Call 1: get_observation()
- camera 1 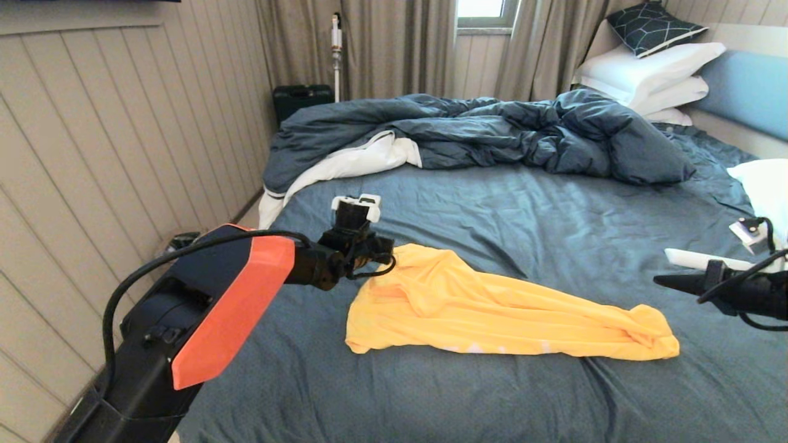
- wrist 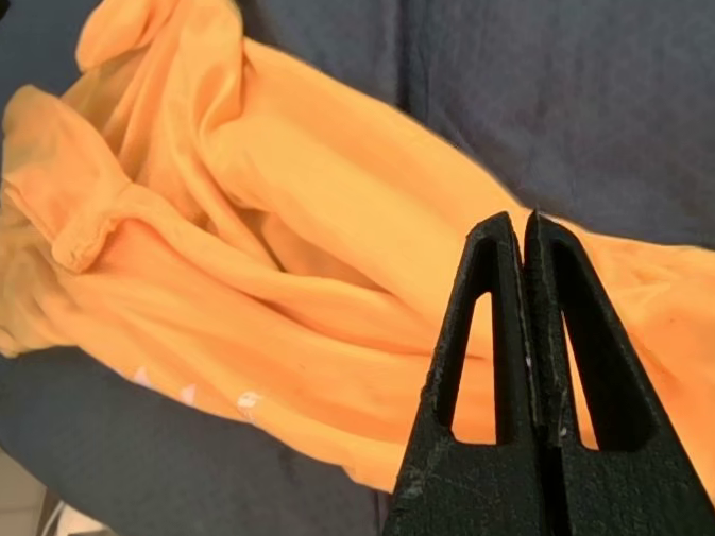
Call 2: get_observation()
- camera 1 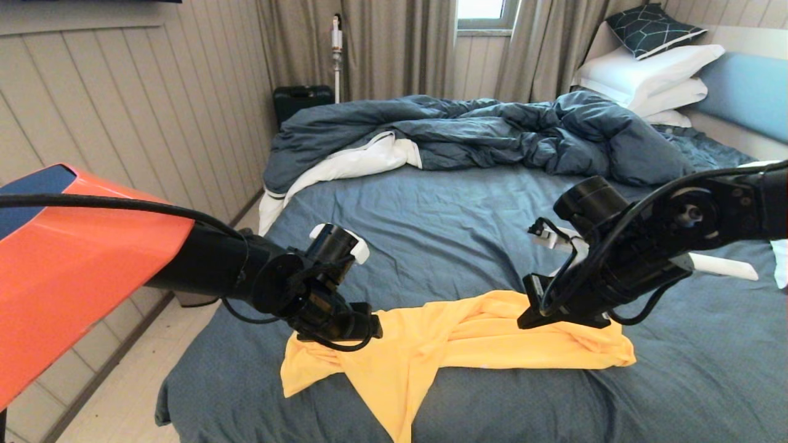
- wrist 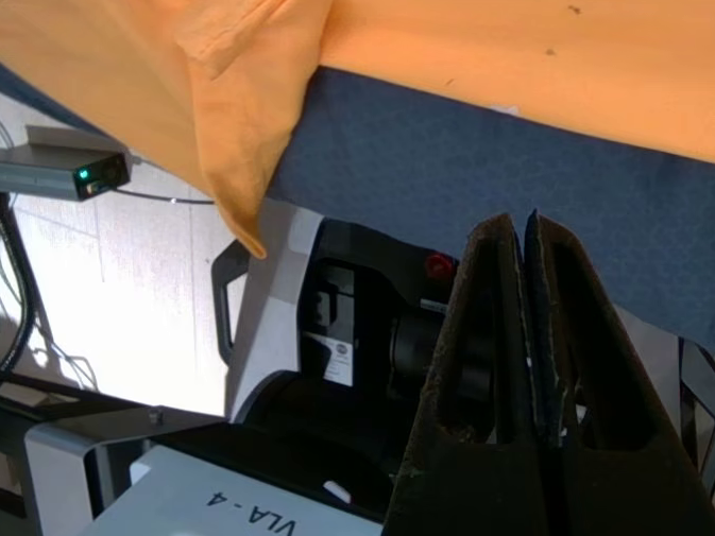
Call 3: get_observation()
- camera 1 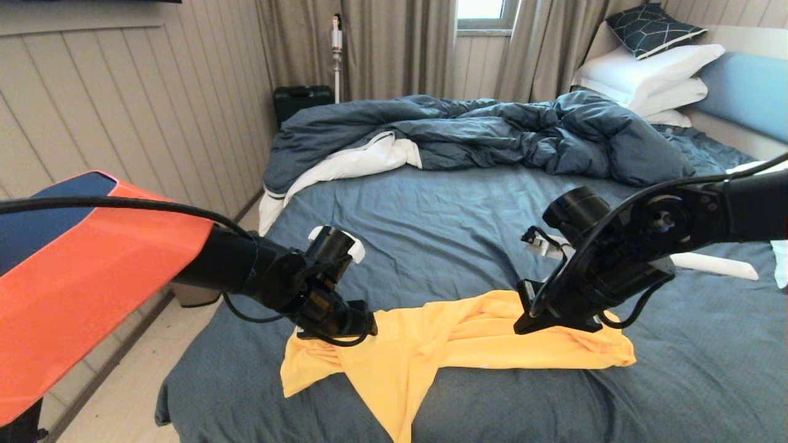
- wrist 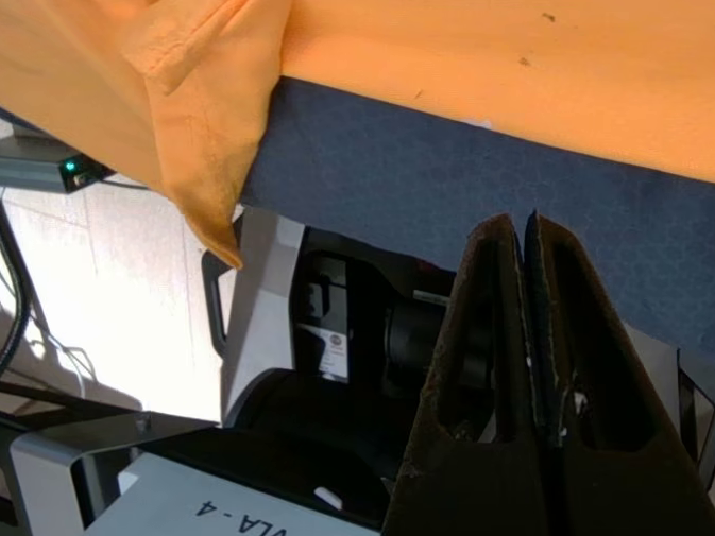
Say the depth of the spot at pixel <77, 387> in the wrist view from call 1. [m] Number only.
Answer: 0.463
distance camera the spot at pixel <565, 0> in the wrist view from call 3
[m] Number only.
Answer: 0.169
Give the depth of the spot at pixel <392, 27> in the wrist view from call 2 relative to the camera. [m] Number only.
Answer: 0.218
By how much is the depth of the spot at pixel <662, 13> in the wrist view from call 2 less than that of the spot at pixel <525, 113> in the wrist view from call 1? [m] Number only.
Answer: 0.091
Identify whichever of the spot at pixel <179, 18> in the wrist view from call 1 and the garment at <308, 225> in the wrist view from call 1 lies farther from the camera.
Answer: spot at pixel <179, 18> in the wrist view from call 1
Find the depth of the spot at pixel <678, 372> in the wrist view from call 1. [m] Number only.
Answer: 0.170
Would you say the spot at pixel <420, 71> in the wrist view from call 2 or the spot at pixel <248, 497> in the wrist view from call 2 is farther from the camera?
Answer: spot at pixel <248, 497> in the wrist view from call 2
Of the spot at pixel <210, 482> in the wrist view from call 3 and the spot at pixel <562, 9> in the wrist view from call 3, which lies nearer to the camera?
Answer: spot at pixel <562, 9> in the wrist view from call 3
